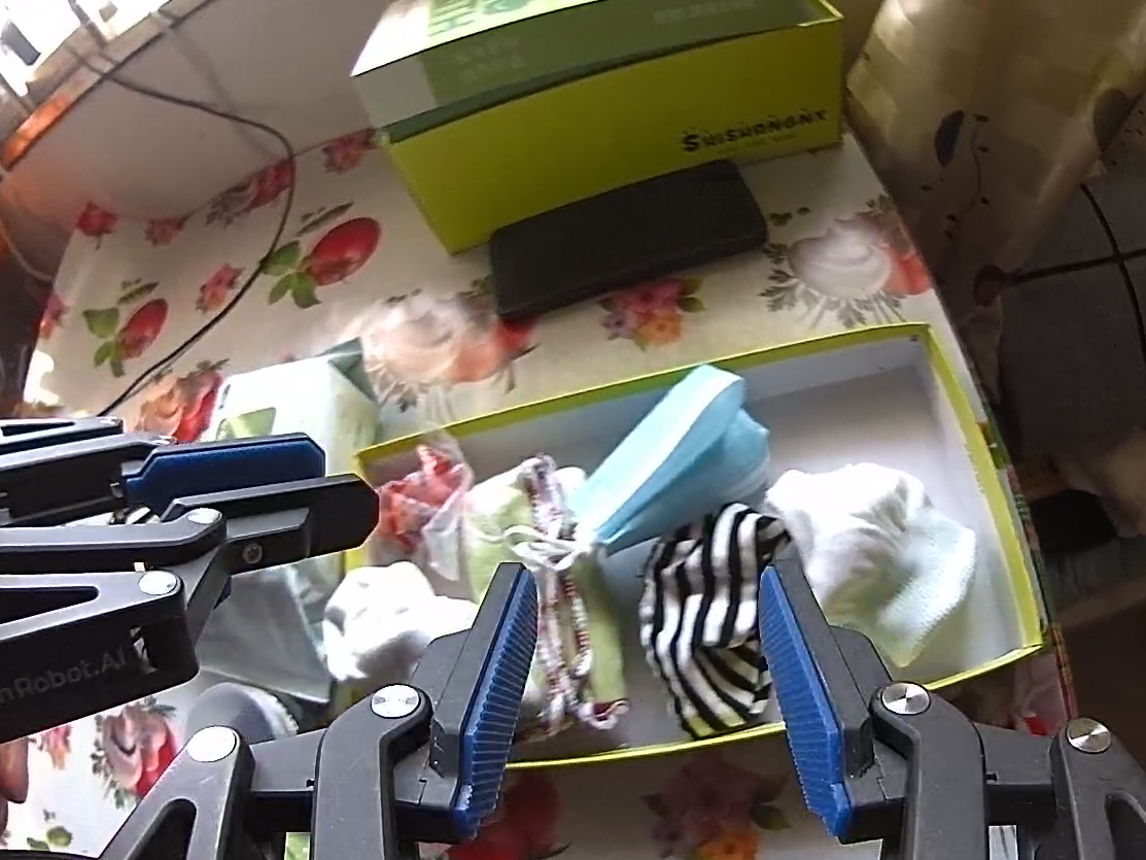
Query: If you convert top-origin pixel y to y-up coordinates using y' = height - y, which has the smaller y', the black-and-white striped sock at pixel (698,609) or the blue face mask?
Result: the black-and-white striped sock
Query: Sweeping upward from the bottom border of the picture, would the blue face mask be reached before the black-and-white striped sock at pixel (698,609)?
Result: no
